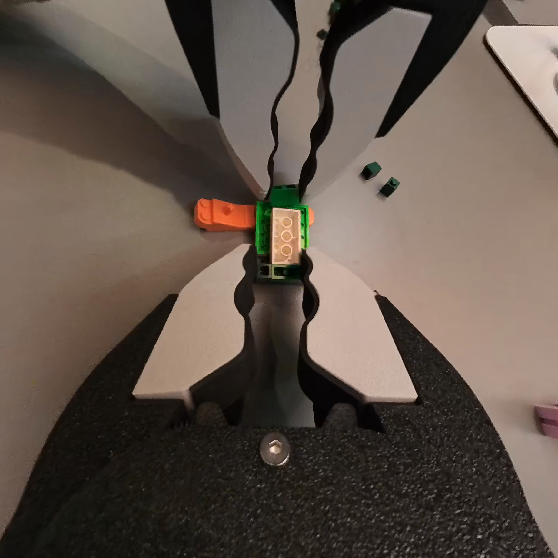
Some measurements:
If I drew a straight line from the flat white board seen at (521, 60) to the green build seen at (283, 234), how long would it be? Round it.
Approx. 14 inches
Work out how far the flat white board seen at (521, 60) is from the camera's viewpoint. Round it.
Approx. 11 inches
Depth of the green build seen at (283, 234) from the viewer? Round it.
Approx. 6 inches
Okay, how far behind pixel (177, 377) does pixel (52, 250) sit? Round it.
Approx. 3 inches
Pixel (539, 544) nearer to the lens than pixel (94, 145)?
Yes
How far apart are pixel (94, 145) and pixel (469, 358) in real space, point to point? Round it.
Approx. 11 inches
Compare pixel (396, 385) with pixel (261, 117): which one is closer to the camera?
Pixel (396, 385)
